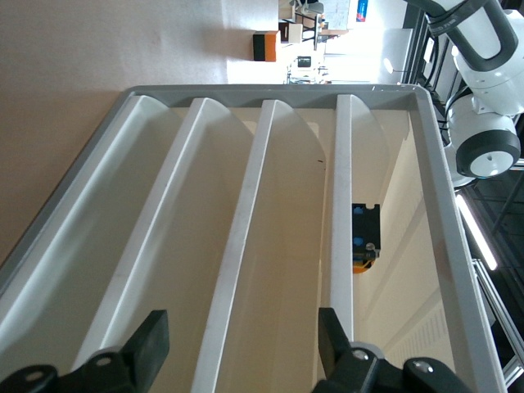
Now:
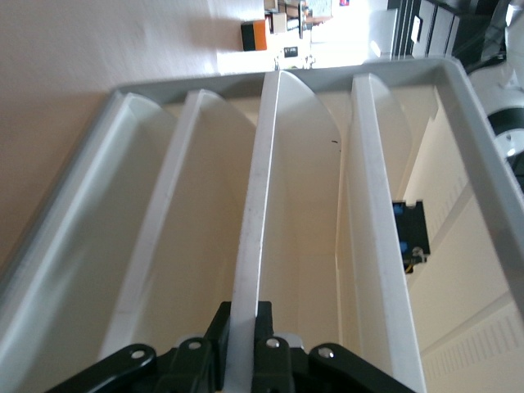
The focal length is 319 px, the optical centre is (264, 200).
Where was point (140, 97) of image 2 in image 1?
[150, 98]
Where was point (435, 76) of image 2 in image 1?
[409, 103]
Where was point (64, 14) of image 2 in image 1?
[93, 23]
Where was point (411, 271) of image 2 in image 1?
[369, 265]
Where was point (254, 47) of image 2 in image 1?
[264, 58]
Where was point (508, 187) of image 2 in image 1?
[449, 200]
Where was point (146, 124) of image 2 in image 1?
[154, 122]
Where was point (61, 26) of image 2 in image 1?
[90, 33]
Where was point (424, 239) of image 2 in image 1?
[377, 236]
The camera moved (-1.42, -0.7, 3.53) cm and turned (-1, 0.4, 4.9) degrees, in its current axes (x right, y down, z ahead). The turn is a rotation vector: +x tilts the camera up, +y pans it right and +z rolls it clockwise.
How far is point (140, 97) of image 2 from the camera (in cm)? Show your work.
In image 1: (150, 98)
Lens distortion: small
Corrected for the turn = (150, 98) rotated by (1, -0.4, -4.9) degrees = (138, 102)
Shift in y = 102 − 97 = 5 px, too small to triangulate
Depth ≈ 27.0 cm
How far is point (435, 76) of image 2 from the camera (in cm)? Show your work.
In image 1: (409, 103)
Lens distortion: small
Corrected for the turn = (409, 103) rotated by (1, -0.4, -4.9) degrees = (398, 85)
Shift in x = 398 − 435 = -37 px
Pixels from centre = 398 − 264 = 134 px
Depth = (focal length × move right − pixels from centre × move ahead) ÷ shift = (319 × (-1.42) − 134 × 3.53) ÷ (-37) = (-452.98 − 473.02) ÷ (-37) = -926 ÷ (-37) = 25.0 cm
